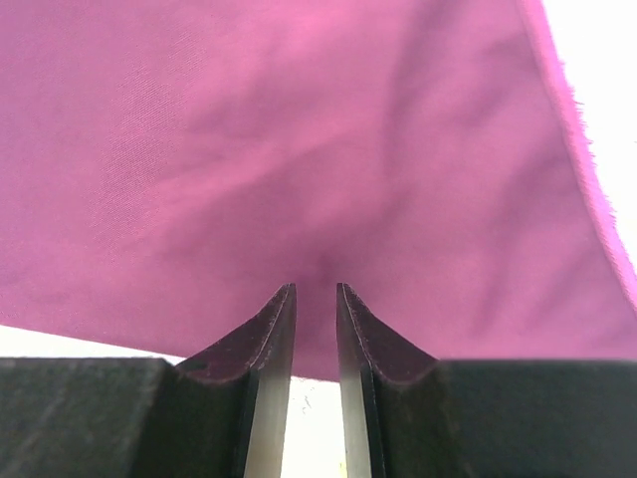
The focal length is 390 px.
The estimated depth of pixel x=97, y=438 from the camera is 3.0 centimeters.
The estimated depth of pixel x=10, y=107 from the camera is 13.4 centimeters.
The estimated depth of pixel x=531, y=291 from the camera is 17.8 centimeters.
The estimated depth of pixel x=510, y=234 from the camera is 16.4 centimeters.
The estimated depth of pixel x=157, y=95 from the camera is 13.6 centimeters.
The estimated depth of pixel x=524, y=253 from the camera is 17.0 centimeters.
